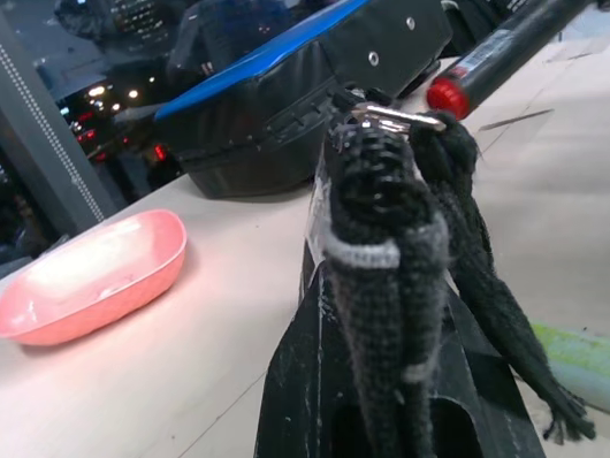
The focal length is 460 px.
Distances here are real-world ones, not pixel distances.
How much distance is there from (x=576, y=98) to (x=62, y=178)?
0.745 metres

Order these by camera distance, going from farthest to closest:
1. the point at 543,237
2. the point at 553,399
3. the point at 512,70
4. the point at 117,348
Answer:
the point at 117,348 → the point at 543,237 → the point at 512,70 → the point at 553,399

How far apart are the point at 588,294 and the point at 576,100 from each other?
11.15 inches

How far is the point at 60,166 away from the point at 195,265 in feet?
1.633

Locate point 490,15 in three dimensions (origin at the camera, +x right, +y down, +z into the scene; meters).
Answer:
(0.302, -0.348, 0.725)

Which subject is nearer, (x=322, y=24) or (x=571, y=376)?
(x=571, y=376)

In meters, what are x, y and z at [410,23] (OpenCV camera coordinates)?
(0.118, -0.231, 0.506)

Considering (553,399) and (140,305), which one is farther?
(140,305)

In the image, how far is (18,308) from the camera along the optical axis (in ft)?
1.162

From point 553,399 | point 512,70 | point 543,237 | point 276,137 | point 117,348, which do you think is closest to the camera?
point 553,399

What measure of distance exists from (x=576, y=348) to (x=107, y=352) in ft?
0.933

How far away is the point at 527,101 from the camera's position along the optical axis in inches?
17.74

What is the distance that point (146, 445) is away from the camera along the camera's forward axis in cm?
22.0

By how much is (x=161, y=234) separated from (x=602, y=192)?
34.0cm

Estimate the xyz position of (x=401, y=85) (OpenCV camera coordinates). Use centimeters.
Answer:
(10.6, -15.7, 49.6)

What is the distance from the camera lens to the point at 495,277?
0.076 metres

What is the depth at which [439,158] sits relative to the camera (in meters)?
0.080

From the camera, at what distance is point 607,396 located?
0.152 meters

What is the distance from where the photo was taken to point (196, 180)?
0.509m

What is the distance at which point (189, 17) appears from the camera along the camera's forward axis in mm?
1021

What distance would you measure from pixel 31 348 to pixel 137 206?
25.0 cm

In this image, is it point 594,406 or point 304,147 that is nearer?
point 594,406

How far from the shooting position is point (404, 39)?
1.636 ft
